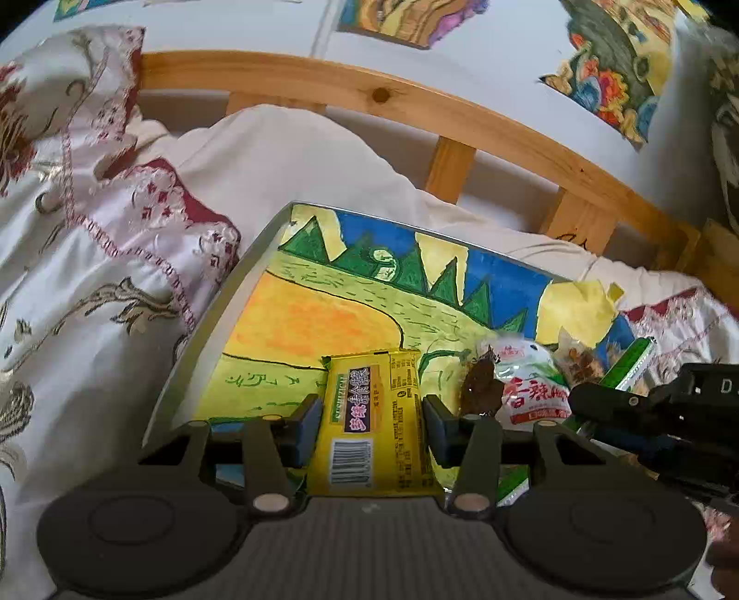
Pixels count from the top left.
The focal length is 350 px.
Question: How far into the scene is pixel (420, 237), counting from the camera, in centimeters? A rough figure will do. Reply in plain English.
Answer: Relative to the camera, pixel (420, 237) sits at a depth of 31 cm.

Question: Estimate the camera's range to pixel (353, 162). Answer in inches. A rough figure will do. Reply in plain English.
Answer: The range from the camera to pixel (353, 162) is 12 in.

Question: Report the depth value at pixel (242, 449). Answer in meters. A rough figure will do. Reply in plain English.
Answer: Pixel (242, 449) lies at roughly 0.08 m from the camera.

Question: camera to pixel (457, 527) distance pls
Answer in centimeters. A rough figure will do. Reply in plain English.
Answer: The distance between the lens and pixel (457, 527) is 5 cm.

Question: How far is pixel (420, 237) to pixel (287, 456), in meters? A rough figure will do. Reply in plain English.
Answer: A string stretched from pixel (420, 237) to pixel (287, 456) would measure 0.26 m.

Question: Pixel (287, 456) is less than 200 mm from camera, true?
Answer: yes

